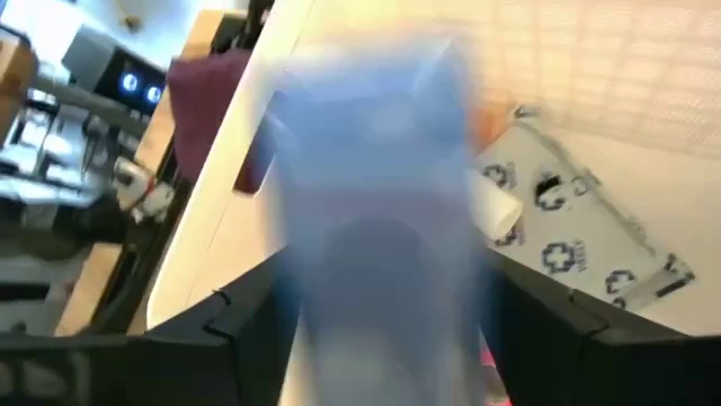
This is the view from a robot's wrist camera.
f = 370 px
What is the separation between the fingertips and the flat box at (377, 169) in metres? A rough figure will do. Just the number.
0.04

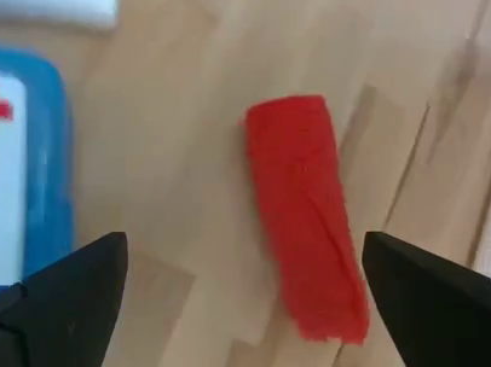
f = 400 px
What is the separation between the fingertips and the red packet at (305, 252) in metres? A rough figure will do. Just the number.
0.08

